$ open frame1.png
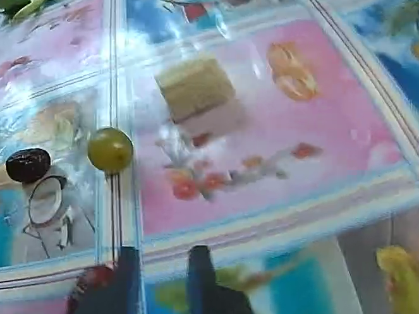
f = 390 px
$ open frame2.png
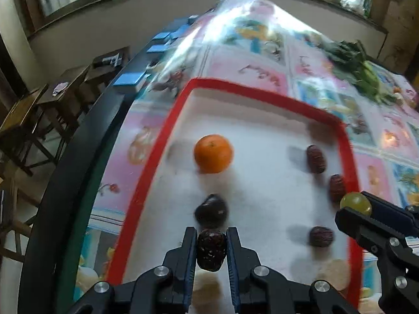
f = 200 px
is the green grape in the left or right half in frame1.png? Left.
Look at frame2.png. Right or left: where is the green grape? Right.
